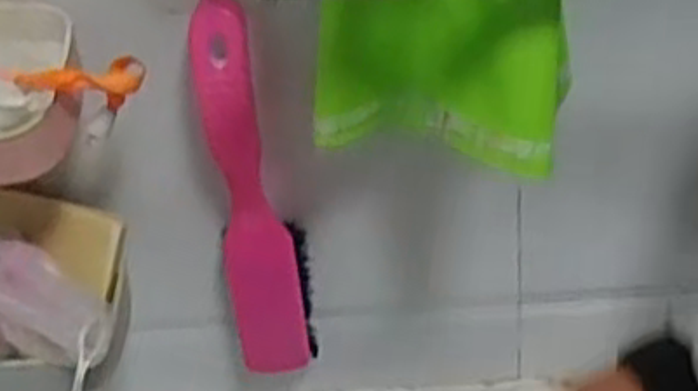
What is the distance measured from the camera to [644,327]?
2.151 ft

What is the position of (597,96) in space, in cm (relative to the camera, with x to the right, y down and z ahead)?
(13.0, -5.2, 55.2)

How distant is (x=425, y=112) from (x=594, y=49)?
3.64 inches

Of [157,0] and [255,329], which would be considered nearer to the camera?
[157,0]

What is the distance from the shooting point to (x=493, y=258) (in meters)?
0.617

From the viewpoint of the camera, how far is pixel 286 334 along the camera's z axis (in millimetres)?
621

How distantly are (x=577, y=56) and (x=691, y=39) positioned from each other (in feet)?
0.180

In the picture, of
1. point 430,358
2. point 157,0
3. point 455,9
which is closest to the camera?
point 455,9

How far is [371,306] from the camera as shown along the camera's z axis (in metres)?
0.641

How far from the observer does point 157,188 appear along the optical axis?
1.922 ft

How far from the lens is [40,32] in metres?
0.509

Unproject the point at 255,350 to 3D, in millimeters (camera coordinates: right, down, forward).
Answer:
(-53, 88, 627)

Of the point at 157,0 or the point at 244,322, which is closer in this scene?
the point at 157,0

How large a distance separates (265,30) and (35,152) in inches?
4.53

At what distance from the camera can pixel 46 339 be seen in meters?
0.512

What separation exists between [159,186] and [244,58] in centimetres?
11.2

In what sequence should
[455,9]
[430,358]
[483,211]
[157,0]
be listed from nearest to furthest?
1. [455,9]
2. [157,0]
3. [483,211]
4. [430,358]

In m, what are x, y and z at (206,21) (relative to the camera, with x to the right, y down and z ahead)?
(-0.066, -0.080, 0.502)

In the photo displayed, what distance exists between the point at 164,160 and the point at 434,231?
0.494ft

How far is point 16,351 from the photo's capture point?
54.6 centimetres

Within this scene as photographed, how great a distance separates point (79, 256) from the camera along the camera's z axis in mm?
577

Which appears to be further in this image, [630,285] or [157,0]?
[630,285]
